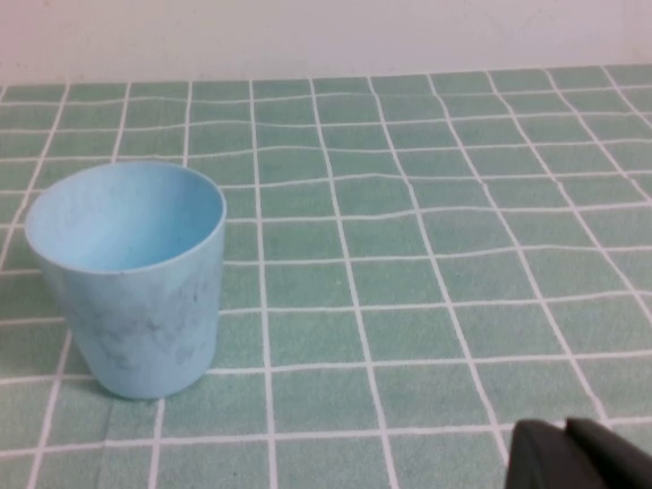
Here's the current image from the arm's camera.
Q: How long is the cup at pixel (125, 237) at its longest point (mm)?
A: Probably 108 mm.
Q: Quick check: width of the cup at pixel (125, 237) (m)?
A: Around 0.071 m, I'd say.
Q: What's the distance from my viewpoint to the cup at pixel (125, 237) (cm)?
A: About 32.5 cm from the camera.
